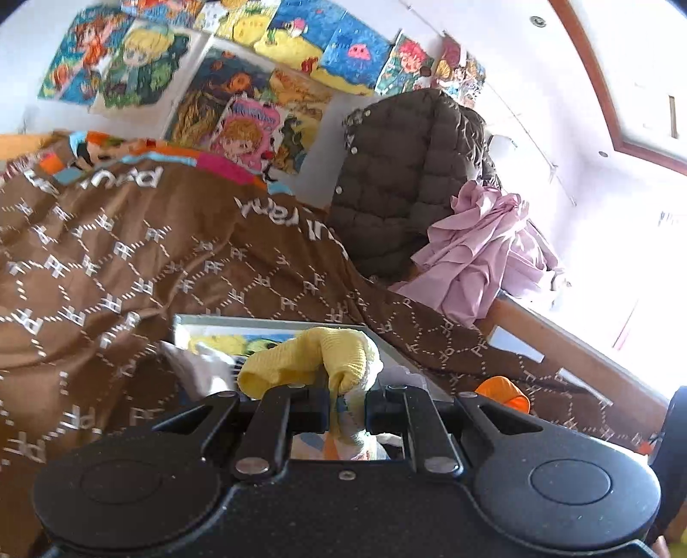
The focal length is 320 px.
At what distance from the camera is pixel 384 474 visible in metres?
0.058

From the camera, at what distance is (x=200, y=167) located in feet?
2.122

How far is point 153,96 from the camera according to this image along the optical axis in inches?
30.06

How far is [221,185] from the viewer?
2.175 feet

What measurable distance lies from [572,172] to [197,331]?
317.5 cm

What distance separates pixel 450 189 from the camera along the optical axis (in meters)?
0.807

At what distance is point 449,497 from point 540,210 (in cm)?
271.1

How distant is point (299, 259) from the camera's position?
670 mm

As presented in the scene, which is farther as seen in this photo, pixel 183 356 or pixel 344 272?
pixel 344 272

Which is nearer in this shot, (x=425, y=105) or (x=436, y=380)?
(x=436, y=380)

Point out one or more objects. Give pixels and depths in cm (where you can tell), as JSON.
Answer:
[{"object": "yellow-toed striped sock", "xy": [317, 356]}, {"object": "brown patterned quilt", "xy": [128, 257], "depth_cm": 41.8}, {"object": "brown padded jacket", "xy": [403, 171], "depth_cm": 88.8}, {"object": "wooden bed rail", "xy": [558, 351], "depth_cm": 55.4}]

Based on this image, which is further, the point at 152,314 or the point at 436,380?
the point at 436,380

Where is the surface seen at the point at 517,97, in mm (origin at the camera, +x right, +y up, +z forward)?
(1094, 1276, 1563)

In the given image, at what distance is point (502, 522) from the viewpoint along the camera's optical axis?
4.0cm

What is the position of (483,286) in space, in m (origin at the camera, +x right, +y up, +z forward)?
(0.301, 0.020, 0.665)

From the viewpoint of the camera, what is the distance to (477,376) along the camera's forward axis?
0.519 m

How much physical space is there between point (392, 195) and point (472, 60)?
1166 mm

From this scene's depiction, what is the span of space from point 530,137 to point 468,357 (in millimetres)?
2027
